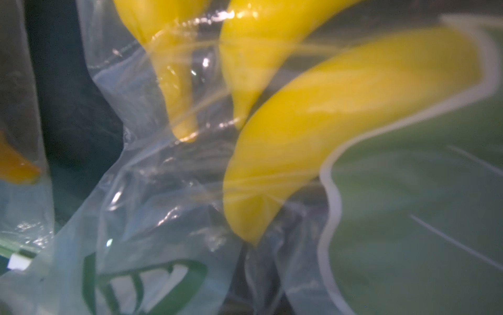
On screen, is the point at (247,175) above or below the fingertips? Above.
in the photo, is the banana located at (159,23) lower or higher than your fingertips Higher.
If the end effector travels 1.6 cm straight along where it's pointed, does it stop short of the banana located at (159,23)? Yes.
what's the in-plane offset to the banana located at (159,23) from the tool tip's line 4.0 cm to the left and 9.9 cm up.
